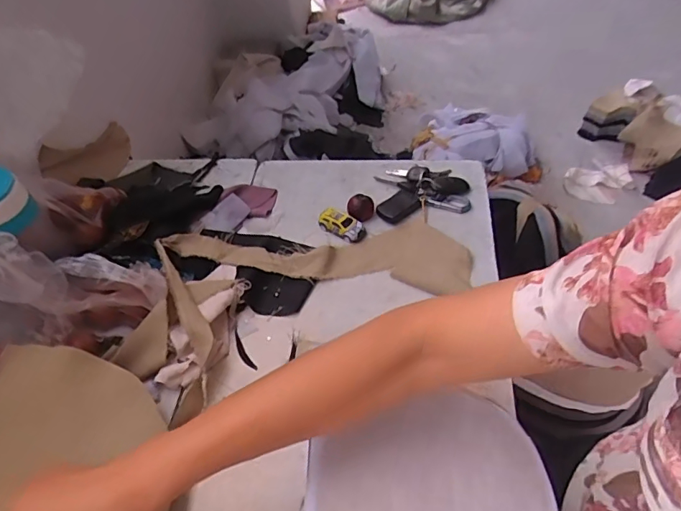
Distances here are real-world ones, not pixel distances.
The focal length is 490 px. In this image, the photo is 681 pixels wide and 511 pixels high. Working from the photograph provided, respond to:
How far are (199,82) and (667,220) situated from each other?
1534mm

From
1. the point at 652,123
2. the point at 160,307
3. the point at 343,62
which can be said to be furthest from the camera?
the point at 343,62

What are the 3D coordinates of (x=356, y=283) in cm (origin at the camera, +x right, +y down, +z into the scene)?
(2.0, 3.4, 59.5)

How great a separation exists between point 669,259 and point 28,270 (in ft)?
1.61

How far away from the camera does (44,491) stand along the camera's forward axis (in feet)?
1.04

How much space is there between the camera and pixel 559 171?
1.29 metres

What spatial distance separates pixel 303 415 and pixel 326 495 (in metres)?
0.07

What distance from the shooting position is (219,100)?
55.31 inches

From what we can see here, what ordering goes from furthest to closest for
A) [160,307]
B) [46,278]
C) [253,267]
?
[253,267]
[160,307]
[46,278]

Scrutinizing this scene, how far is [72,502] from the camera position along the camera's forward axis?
30.3 centimetres

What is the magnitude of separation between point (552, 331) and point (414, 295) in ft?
0.97

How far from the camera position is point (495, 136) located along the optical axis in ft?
4.13

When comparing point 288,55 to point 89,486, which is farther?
point 288,55

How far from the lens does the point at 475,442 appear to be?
38.4 centimetres

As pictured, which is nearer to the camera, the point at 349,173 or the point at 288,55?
the point at 349,173

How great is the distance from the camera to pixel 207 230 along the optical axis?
0.65 m

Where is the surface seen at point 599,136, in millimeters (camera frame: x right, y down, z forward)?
(724, -334, 1377)

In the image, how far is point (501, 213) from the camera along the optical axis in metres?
1.04

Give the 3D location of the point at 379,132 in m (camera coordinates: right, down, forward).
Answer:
(0.120, -0.377, 1.506)

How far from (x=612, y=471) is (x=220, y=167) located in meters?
0.64

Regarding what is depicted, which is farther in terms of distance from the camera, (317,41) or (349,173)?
(317,41)

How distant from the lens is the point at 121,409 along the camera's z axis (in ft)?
1.57

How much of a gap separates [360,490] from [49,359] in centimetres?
33.1
